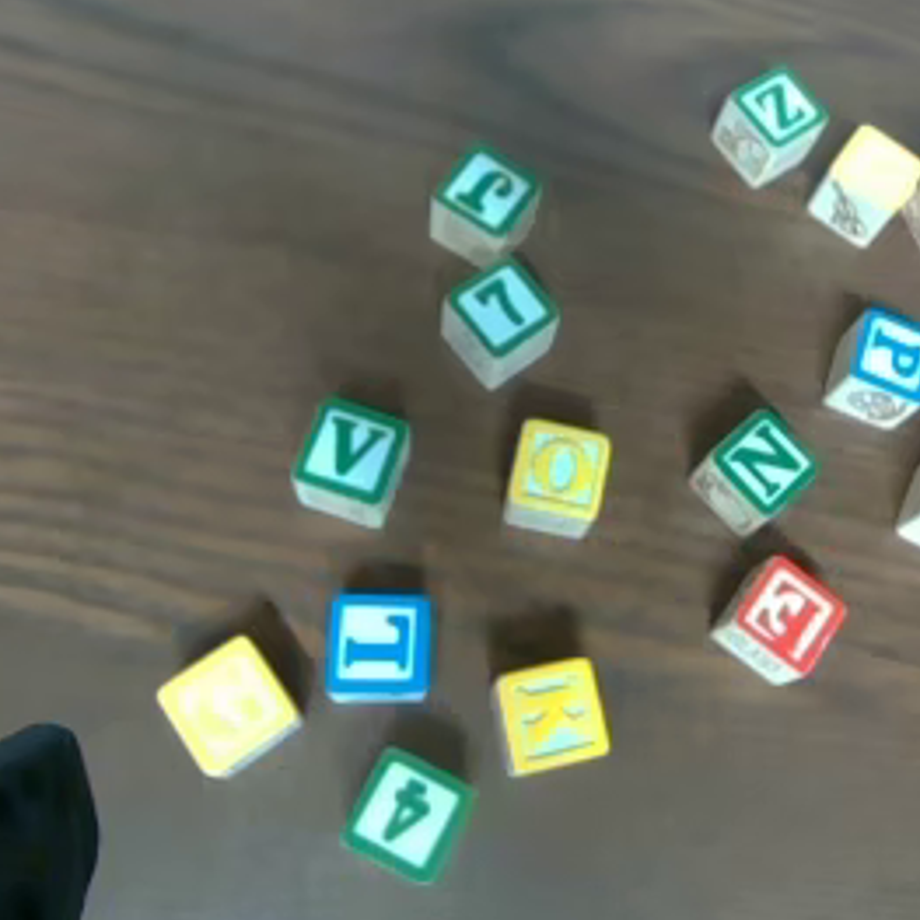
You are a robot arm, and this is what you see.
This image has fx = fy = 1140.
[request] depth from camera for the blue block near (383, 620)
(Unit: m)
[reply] 0.350 m
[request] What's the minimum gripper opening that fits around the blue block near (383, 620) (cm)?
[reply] 3.1 cm
